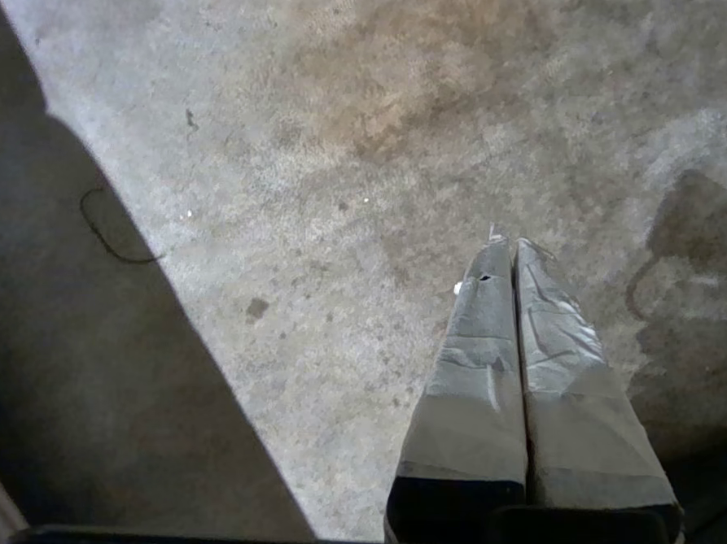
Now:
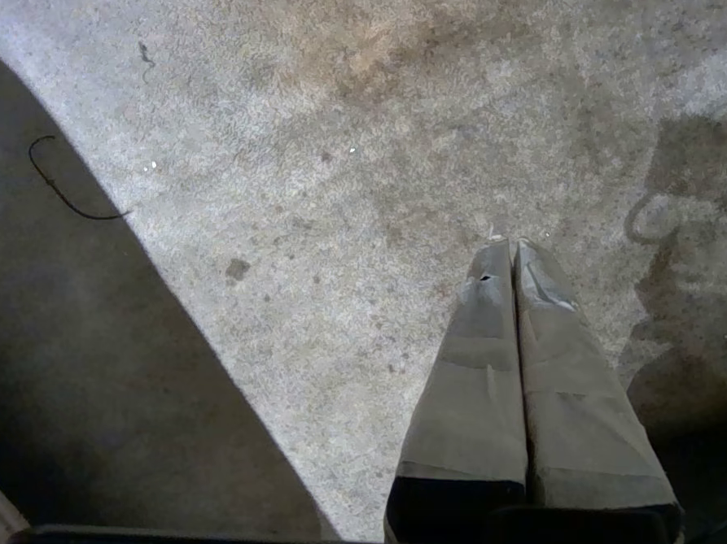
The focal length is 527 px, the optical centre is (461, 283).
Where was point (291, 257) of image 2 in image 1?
[307, 296]
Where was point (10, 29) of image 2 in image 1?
[78, 100]
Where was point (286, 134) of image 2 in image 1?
[309, 186]
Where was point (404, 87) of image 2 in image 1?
[412, 146]
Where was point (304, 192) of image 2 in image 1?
[321, 237]
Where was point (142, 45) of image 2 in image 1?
[189, 112]
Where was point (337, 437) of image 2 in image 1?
[343, 473]
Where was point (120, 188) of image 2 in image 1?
[158, 234]
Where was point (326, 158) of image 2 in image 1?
[343, 207]
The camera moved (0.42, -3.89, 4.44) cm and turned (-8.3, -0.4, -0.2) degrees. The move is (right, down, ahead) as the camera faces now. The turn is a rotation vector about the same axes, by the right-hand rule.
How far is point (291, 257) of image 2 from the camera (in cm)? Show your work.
Same point in image 1: (307, 296)
Lens distortion: small
With the camera's turn undone = (307, 296) rotated by (8.3, 0.4, 0.2) degrees = (310, 219)
Shift in y = 219 - 257 = -38 px
Pixels from centre = 219 - 283 = -64 px
Depth = (focal length * move down - pixels from centre * move ahead) / shift = (527 * (-3.89) - (-64) * 4.44) / (-38) = (-2050.03 - (-284.16)) / (-38) = -1765.87 / (-38) = 46.5 cm
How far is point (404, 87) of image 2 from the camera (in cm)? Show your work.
Same point in image 1: (412, 146)
Lens distortion: small
With the camera's turn undone = (412, 146) rotated by (8.3, 0.4, 0.2) degrees = (414, 61)
Shift in y = 61 - 87 = -26 px
Pixels from centre = 61 - 283 = -222 px
Depth = (focal length * move down - pixels from centre * move ahead) / shift = (527 * (-3.89) - (-222) * 4.44) / (-26) = (-2050.03 - (-985.68)) / (-26) = -1064.35 / (-26) = 40.9 cm
